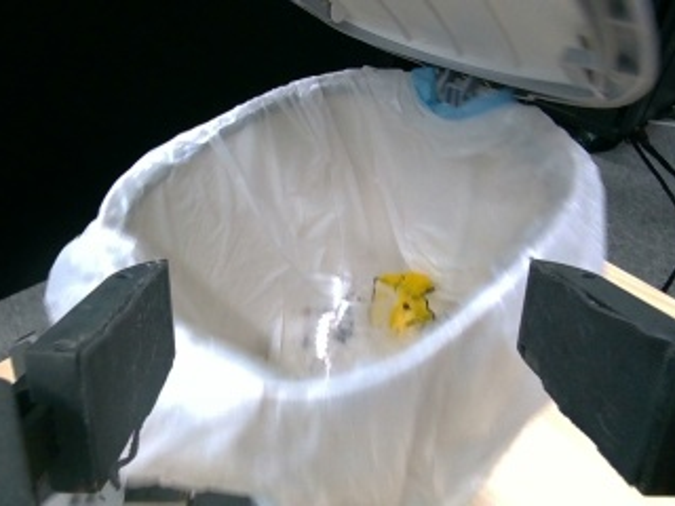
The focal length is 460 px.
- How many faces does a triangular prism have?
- A triangular prism has five faces.
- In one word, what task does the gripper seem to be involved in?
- Disposal
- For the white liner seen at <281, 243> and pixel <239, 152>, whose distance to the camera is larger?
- The white liner seen at <281, 243>.
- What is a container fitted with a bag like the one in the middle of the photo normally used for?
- Holding rubbish
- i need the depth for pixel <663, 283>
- About 1234 millimetres.
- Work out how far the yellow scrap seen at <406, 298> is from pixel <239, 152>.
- About 165 millimetres.
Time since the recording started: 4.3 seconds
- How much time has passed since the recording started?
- 4.3 seconds have passed since the recording started.
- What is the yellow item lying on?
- It is lying on the white plastic lining at the bottom of the container.
